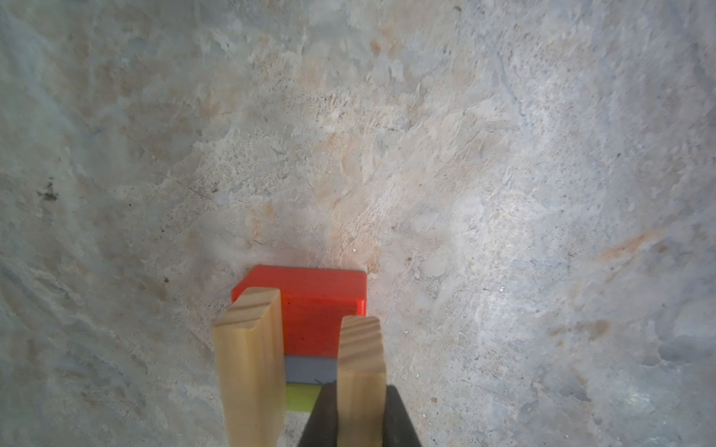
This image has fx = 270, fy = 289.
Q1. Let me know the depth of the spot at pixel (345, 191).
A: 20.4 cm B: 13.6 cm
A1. B

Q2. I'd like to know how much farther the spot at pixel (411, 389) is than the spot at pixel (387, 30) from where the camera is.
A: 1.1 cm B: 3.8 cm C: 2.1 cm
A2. B

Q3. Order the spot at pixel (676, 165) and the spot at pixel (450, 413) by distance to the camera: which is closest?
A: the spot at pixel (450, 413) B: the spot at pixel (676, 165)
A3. B

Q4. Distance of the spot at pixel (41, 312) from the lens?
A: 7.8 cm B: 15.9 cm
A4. B

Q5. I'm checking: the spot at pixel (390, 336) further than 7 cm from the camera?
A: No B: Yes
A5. B

